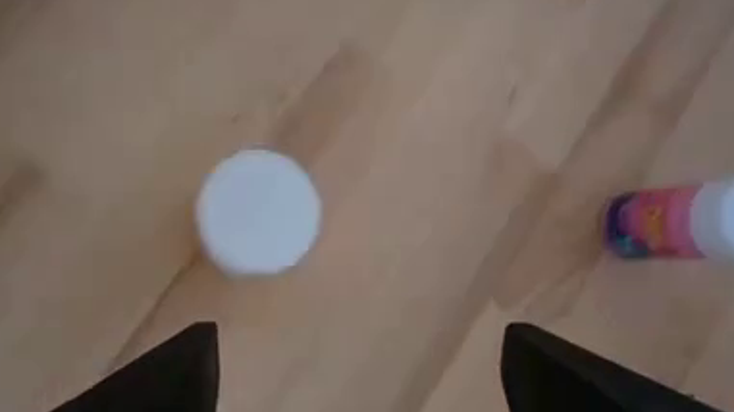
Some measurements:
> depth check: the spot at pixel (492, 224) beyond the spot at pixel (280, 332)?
Yes.
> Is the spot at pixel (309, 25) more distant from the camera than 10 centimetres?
Yes.
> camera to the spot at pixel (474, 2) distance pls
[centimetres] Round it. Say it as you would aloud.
Thirty-four centimetres.
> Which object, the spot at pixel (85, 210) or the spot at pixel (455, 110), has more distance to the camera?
The spot at pixel (455, 110).
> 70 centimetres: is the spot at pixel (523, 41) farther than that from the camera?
No.
